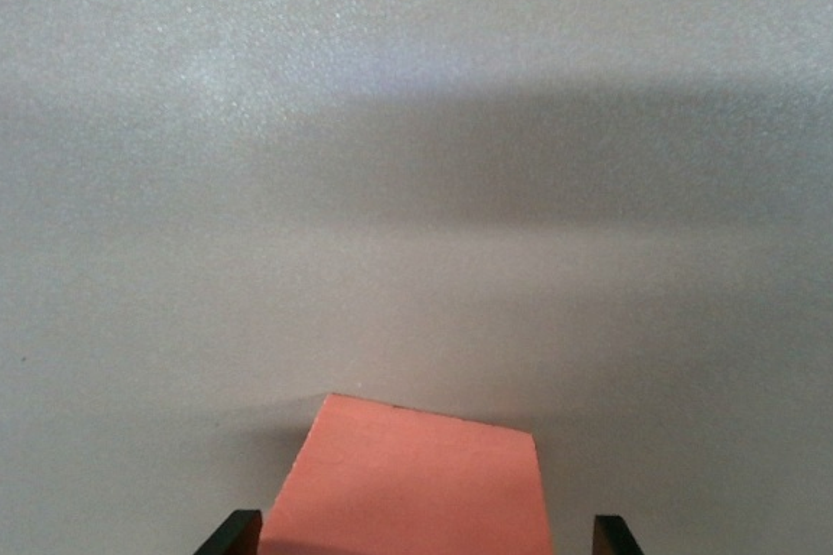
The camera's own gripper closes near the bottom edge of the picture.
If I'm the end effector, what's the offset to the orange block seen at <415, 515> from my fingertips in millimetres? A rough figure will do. left 0 / up 25 / back 39
